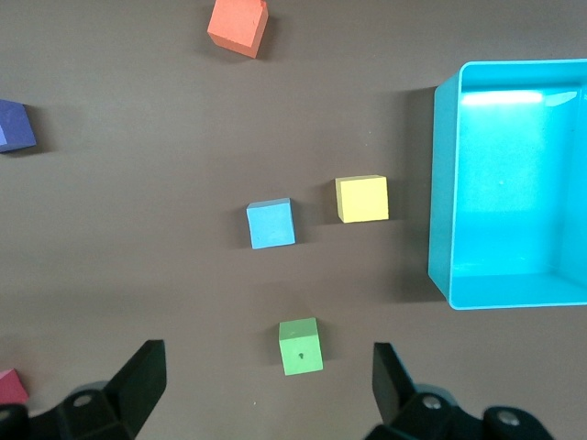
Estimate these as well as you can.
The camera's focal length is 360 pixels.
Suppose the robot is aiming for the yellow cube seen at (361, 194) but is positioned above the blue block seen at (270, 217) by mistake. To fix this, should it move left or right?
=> Right
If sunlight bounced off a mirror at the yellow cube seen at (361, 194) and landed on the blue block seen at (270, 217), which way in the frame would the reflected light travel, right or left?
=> Left
